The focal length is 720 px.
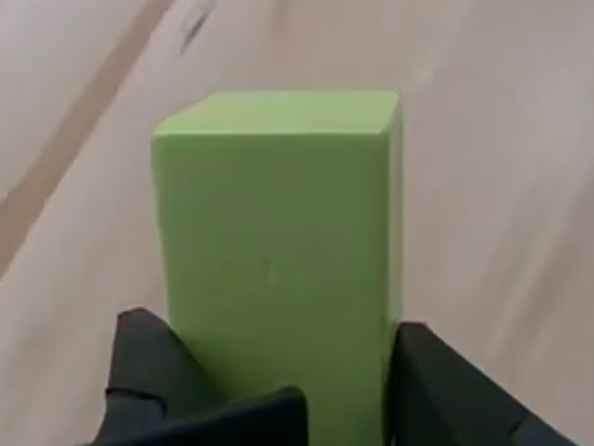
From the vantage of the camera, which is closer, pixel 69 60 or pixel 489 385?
pixel 489 385

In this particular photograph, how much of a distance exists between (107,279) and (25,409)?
4.6 centimetres

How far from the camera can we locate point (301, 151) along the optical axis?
0.275 feet

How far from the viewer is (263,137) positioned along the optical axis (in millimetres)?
84

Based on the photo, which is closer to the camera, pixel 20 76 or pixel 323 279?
pixel 323 279

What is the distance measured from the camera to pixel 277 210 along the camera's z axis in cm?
8.6

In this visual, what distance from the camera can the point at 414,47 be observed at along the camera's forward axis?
0.23 metres

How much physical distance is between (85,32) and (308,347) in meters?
0.18

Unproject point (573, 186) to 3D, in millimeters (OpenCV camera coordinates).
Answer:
(88, -12, 226)

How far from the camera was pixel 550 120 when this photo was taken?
22.9 cm

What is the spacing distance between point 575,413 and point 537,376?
1.6 centimetres

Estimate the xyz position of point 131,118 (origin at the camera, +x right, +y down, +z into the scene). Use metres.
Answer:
(-0.054, -0.034, 0.235)

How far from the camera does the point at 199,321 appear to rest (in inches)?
3.63

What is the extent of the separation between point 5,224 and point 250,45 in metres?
0.10

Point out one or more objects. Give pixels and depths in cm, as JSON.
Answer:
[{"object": "lime green bar", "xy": [274, 243], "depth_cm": 8.8}]

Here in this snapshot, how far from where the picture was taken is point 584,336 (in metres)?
0.22

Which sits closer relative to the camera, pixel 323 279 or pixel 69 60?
pixel 323 279

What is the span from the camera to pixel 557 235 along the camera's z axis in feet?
0.73
